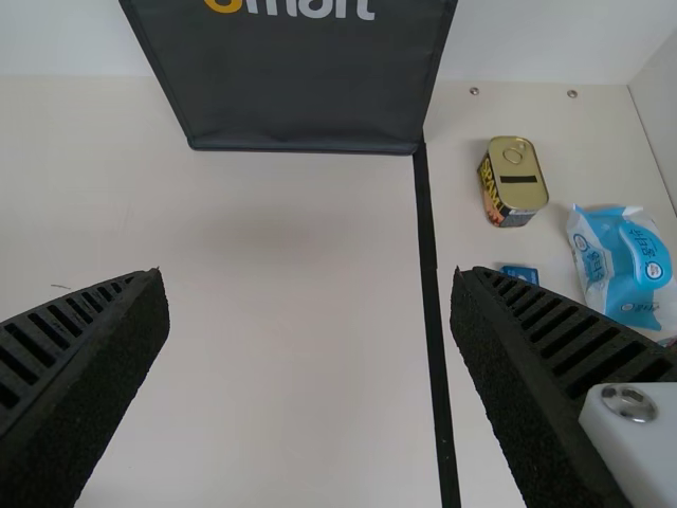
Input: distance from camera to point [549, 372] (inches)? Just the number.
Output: 2.9
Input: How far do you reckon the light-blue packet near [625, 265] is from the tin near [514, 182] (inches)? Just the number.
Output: 5.5
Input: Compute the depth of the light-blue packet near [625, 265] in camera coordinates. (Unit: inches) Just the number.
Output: 16.3
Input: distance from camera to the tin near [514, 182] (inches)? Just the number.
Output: 18.5
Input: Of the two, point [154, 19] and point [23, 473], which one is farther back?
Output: point [154, 19]
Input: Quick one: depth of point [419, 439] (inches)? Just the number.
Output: 15.6
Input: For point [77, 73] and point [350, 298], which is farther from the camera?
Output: point [77, 73]
